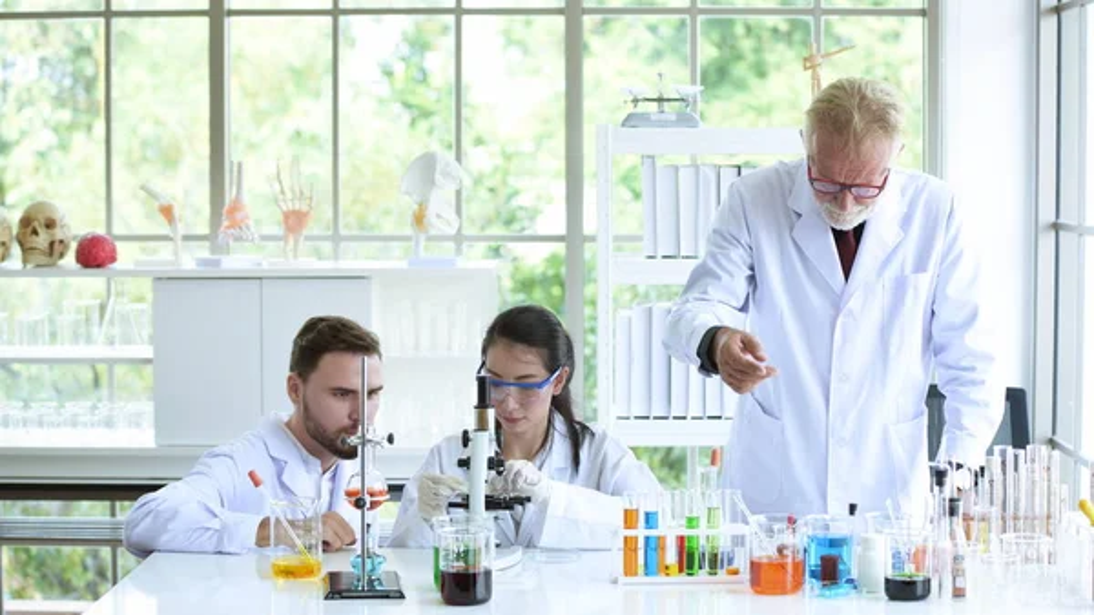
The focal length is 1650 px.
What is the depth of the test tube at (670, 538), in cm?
287.5
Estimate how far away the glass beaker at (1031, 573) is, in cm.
282.7
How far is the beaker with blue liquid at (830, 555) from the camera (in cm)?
281.1
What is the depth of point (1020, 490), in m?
3.018
